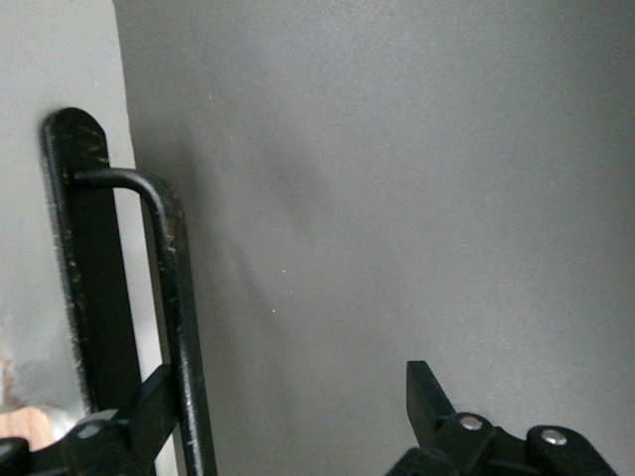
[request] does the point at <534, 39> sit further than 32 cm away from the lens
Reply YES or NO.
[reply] NO
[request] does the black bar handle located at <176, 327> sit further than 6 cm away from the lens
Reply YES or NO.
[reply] YES
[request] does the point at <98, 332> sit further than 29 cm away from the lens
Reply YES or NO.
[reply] NO
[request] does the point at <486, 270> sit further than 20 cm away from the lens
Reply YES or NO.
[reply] YES
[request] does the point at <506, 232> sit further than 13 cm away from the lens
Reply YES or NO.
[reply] YES
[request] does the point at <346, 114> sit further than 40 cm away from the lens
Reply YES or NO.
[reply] NO
